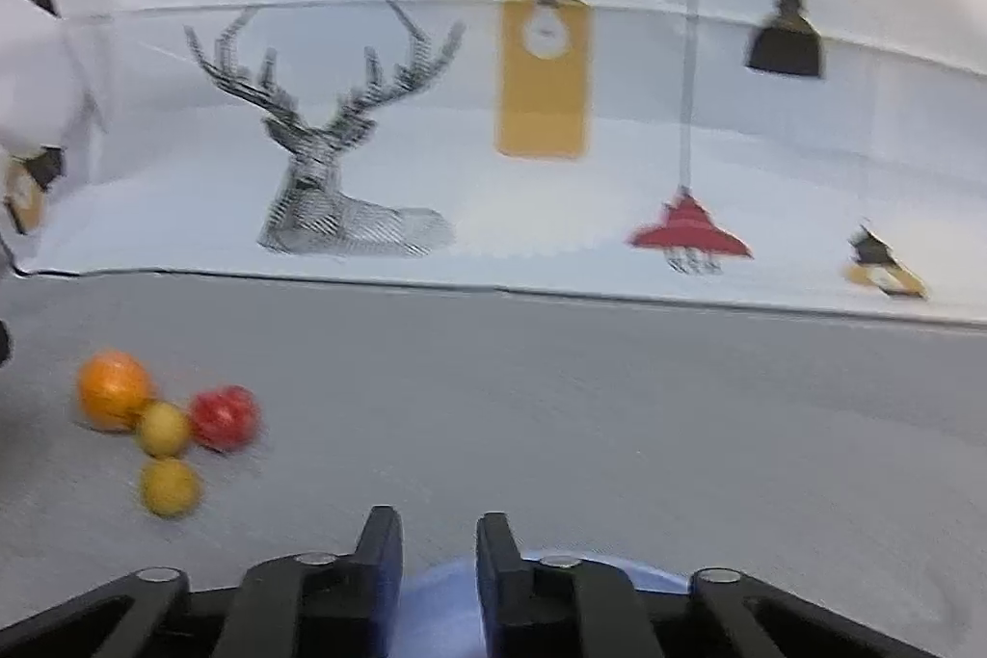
From the image, the width of the red fruit at x=225, y=414 is estimated at 0.033 m.
